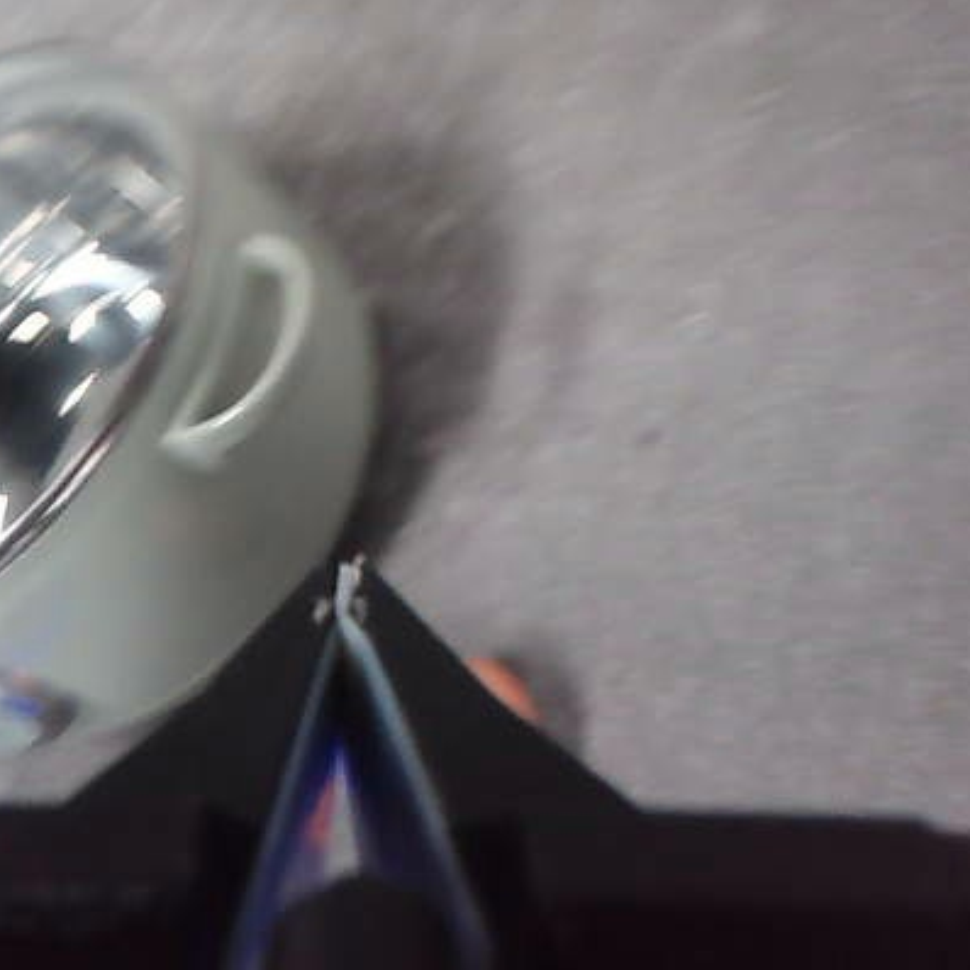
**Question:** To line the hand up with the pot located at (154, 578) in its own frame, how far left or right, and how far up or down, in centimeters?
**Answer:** 5.8 centimeters to the left; 10.9 centimeters down

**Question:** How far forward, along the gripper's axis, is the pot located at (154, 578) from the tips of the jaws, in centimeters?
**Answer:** about 18.3 centimeters

